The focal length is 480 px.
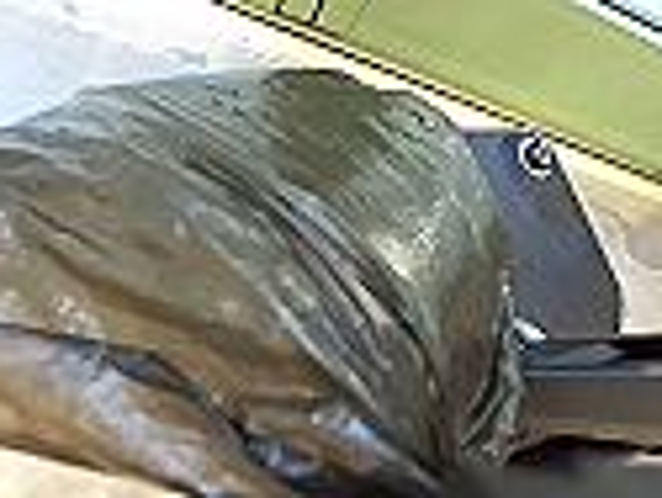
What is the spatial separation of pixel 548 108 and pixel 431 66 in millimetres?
292

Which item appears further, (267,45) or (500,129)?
(267,45)

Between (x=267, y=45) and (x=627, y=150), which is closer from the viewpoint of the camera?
(x=267, y=45)

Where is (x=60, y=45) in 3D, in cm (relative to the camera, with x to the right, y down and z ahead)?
(-43.6, -33.0, 76.0)

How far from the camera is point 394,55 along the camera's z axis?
37.22 inches

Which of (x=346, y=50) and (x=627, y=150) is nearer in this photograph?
(x=346, y=50)

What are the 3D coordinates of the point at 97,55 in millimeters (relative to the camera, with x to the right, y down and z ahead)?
(-383, -318, 776)

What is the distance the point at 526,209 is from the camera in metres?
0.632

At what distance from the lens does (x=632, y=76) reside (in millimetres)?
945

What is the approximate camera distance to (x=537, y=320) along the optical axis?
58.3 cm

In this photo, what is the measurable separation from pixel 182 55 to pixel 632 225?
109.9 cm

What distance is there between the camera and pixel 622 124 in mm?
1074

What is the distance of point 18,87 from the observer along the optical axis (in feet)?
2.367

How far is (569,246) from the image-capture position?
2.101 feet

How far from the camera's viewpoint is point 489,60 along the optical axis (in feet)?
3.053

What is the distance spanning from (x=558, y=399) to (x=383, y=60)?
33.00 inches

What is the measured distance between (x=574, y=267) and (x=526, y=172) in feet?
0.453

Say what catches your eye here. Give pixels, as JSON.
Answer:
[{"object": "dark trash bag", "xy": [267, 251]}]
